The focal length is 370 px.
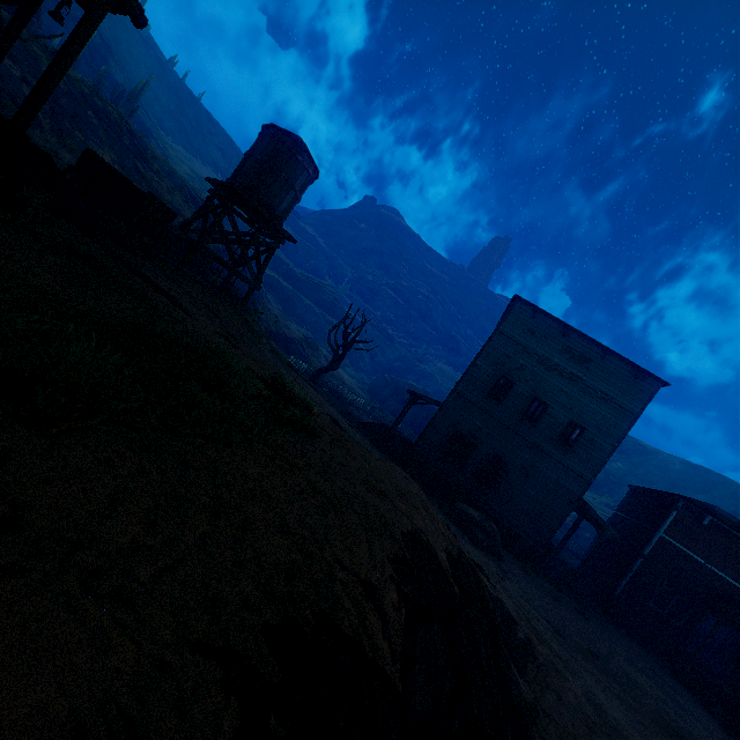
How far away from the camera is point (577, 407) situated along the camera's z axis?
18734mm

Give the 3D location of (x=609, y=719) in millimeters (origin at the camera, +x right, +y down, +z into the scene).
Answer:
(5507, 8028, 8492)

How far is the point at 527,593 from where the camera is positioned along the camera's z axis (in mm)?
13680

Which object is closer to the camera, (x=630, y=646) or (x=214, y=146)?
(x=630, y=646)

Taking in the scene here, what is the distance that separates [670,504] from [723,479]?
186ft

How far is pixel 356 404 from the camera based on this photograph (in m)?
33.2

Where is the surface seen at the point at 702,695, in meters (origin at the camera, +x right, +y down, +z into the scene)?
(13.51, 13.23, 15.04)

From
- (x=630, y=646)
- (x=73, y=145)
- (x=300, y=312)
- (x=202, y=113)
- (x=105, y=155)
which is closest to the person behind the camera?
(x=630, y=646)

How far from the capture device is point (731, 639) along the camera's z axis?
21.8 metres

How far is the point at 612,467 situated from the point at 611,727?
6184cm

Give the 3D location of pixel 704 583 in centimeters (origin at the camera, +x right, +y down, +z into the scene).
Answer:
(1592, 1014, 1759)

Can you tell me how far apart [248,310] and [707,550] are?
24.4m

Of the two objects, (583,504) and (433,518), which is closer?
(433,518)

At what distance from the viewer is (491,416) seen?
19.5 m

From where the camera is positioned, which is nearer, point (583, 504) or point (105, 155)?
point (583, 504)

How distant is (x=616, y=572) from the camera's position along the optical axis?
19.7 meters

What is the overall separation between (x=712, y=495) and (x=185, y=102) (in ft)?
370

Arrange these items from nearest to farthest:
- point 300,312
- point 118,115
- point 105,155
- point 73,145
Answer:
point 73,145 → point 105,155 → point 118,115 → point 300,312

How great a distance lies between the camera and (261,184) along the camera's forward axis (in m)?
13.4

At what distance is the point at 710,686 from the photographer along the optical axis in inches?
590

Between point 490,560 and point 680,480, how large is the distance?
212ft

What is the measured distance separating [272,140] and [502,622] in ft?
51.6

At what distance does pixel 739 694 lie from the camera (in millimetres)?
16375
